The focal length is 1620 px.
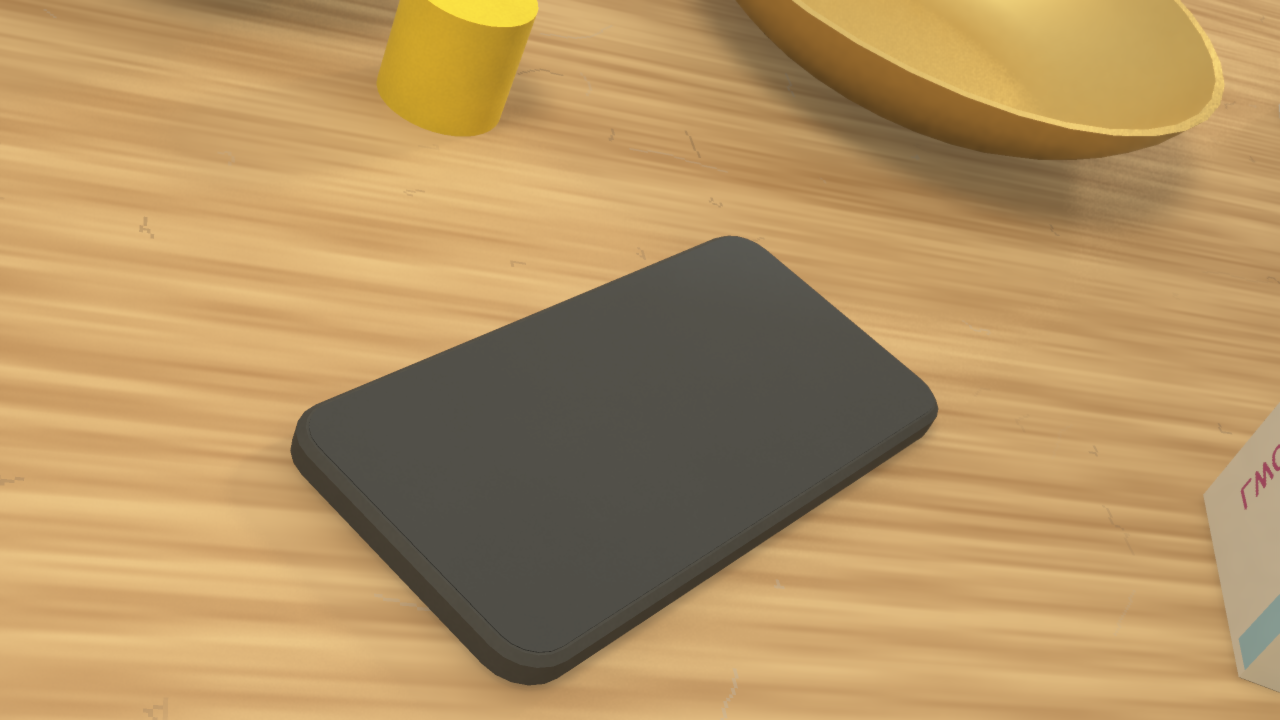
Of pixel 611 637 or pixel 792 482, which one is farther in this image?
pixel 792 482

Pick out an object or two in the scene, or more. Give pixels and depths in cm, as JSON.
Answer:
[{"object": "cylinder", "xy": [454, 62], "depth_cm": 38.2}]

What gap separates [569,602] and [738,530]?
0.144 feet

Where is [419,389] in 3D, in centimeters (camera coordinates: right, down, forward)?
(-4.3, 0.6, 31.3)

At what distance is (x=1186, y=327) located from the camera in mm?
452

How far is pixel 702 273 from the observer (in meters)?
0.375

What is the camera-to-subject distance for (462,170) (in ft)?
1.268

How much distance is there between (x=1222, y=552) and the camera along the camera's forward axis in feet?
1.225

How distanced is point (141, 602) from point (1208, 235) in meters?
0.357

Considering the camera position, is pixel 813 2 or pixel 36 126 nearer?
pixel 36 126

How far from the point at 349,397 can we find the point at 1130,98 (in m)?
0.308

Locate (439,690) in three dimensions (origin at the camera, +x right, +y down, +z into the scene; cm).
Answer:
(-3.4, 5.6, 27.3)

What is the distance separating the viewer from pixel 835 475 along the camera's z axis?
0.338m

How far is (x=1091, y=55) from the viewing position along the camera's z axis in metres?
0.535

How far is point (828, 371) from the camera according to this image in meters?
0.364

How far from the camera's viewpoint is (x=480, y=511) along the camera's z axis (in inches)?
11.61

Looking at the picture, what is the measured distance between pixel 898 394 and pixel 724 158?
97 mm
